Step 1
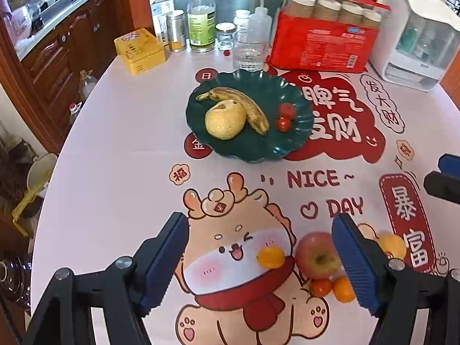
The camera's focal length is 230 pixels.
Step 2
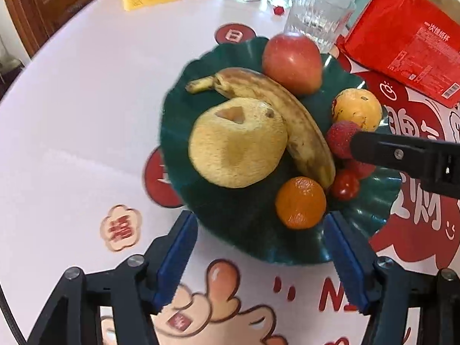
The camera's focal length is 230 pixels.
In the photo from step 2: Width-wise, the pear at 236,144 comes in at 7cm.
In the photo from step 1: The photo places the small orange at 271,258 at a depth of 28cm.
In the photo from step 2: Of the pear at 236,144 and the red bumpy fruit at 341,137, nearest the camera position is the pear.
